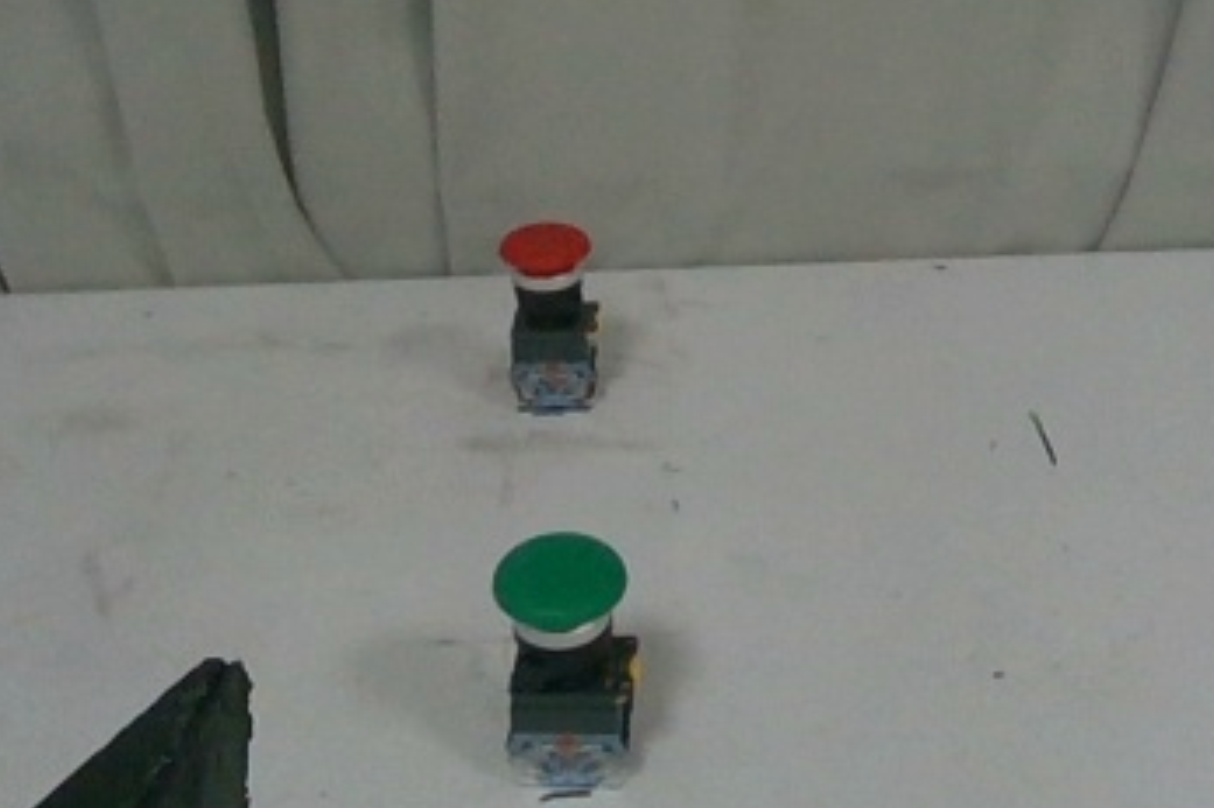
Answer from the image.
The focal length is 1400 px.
Query: If you slide a sheet of paper up over the printed photo from its bottom edge, which of the red-capped button at (537,250) or the green button at (561,582) gets hidden first?
Result: the green button
Query: If the two objects were actually the same size, which would look bigger in the image, the green button at (561,582) or the red-capped button at (537,250)?
Result: the green button
Query: Switching sharp focus from the green button at (561,582) to the red-capped button at (537,250), should the focus distance move nearer or farther?
Result: farther
